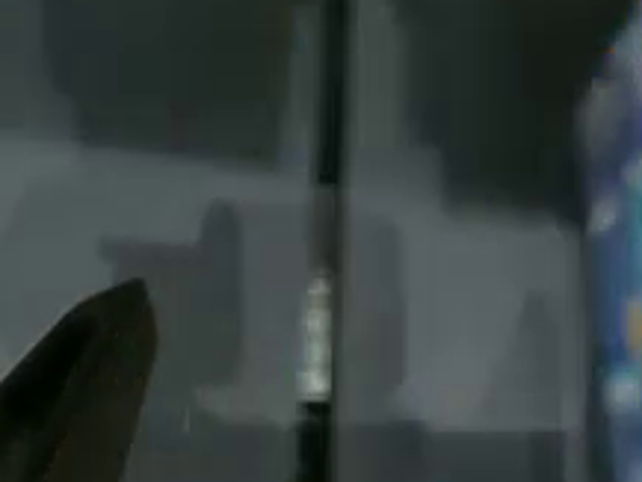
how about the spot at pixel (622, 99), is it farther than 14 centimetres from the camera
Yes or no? Yes.
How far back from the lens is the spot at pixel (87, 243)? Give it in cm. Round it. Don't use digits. Twenty-three centimetres.
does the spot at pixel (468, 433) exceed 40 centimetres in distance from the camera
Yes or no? No.
